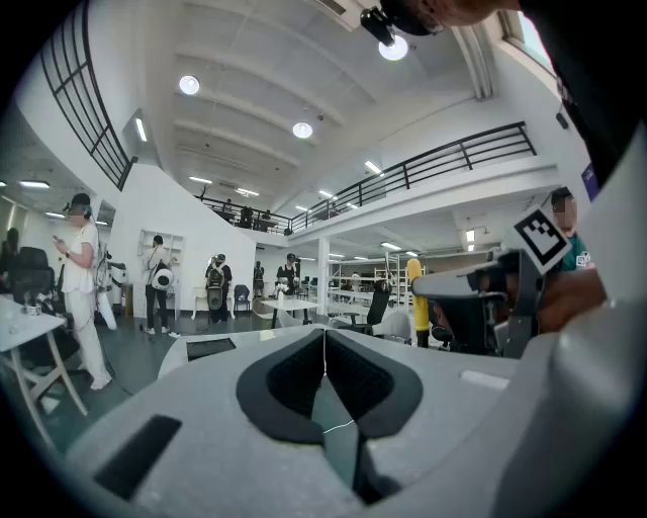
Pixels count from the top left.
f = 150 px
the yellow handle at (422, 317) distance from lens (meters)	0.17
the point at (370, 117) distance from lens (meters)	3.81
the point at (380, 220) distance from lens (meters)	3.39
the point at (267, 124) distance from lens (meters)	4.38
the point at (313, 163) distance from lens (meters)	6.12
